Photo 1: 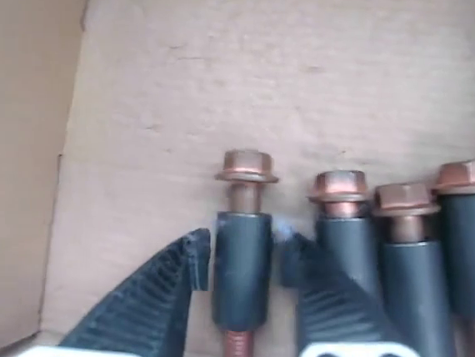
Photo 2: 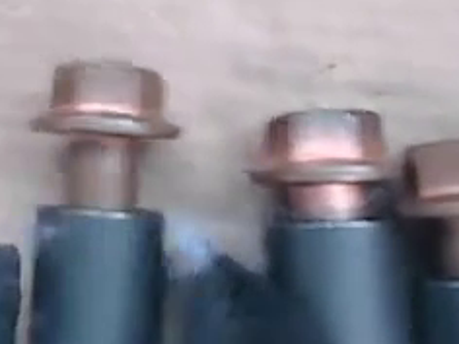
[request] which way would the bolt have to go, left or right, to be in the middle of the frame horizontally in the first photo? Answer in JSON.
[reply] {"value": "left"}
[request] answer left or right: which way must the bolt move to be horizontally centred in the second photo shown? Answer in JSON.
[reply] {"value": "left"}
